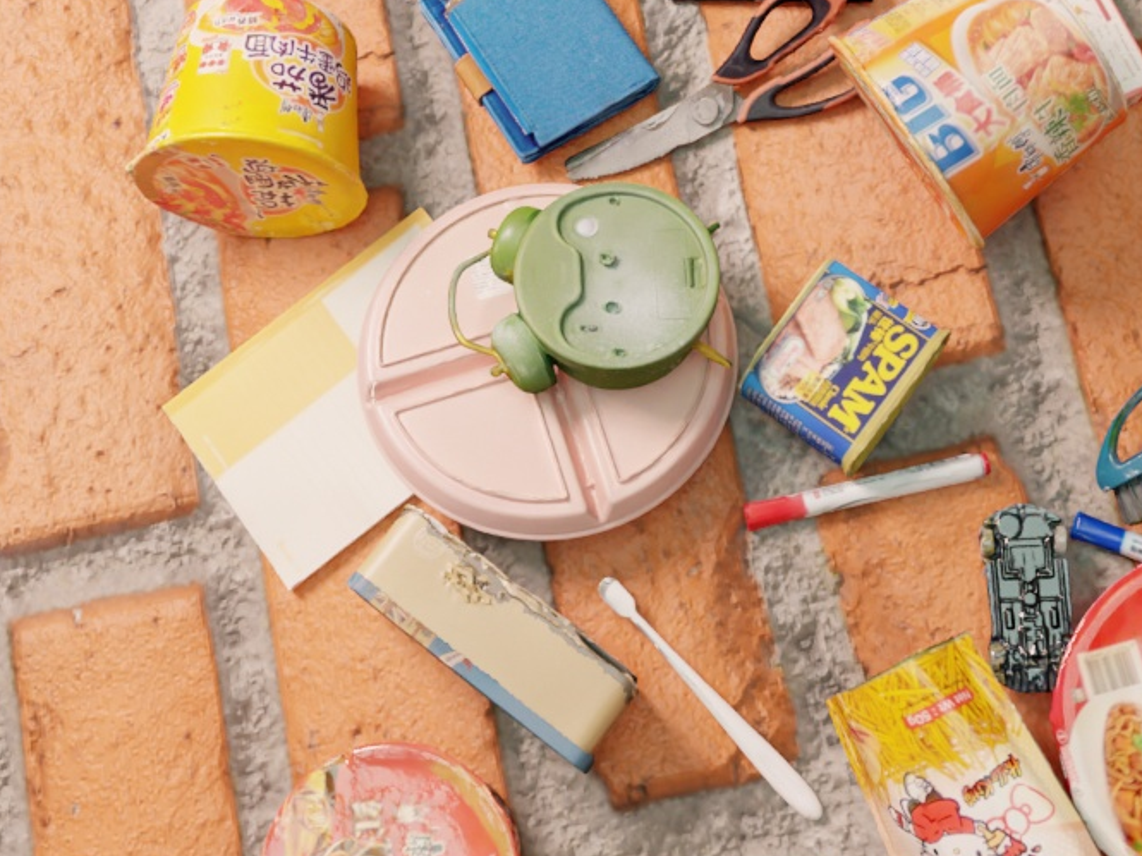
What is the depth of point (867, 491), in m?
0.916
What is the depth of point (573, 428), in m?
0.923
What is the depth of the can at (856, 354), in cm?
92.3
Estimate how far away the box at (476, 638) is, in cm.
89.0
